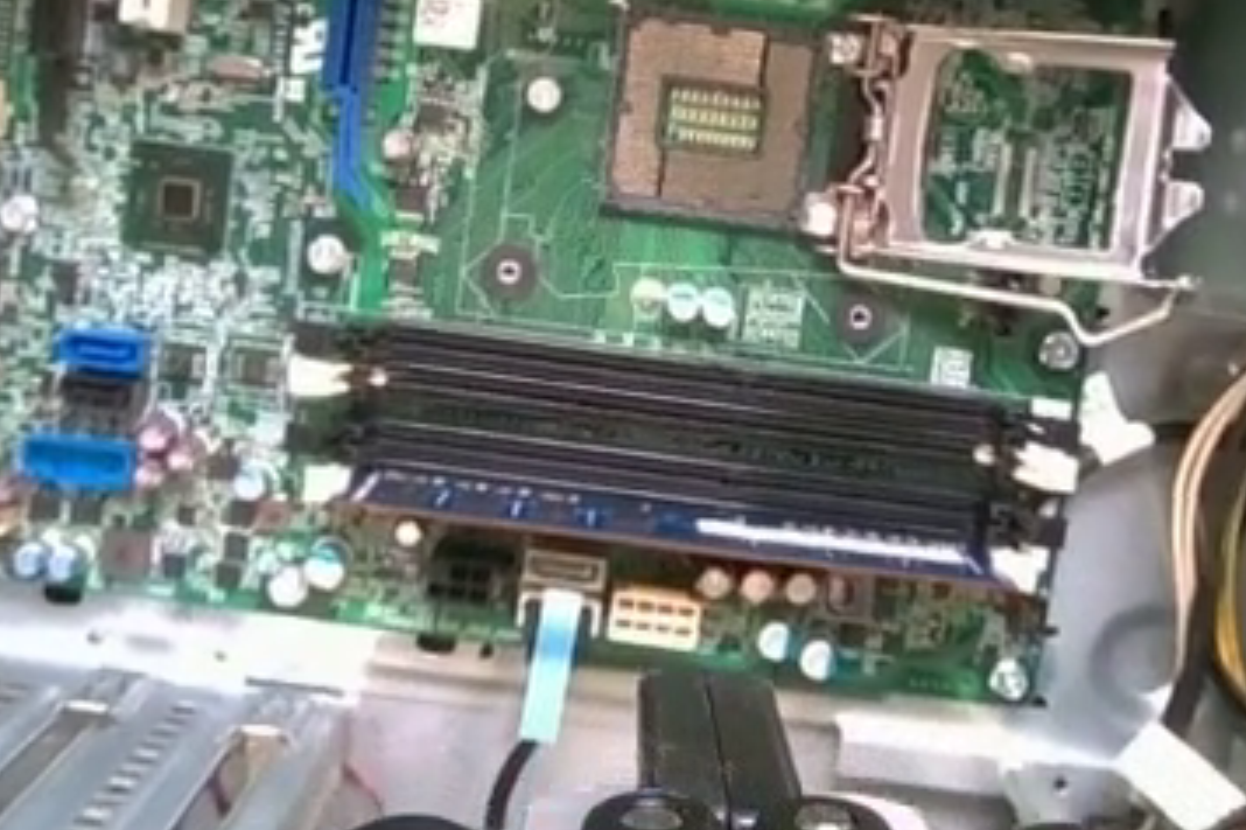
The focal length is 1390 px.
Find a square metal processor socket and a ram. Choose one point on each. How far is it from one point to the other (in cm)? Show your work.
Square metal processor socket: pixel (719, 117), depth ≈ 29.3 cm
Ram: pixel (677, 502), depth ≈ 29.2 cm
Difference across the image ≈ 8.2 cm
Depth difference = 29.3 − 29.2 = 0.1 cm
Distance = √(difference across the image² + depth difference²) = √(8.2² + 0.1²) = 8.2 cm
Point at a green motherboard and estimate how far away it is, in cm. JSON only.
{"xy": [540, 134], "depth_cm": 29.4}
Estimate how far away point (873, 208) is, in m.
0.289
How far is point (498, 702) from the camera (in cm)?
31.8
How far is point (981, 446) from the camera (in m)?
0.293
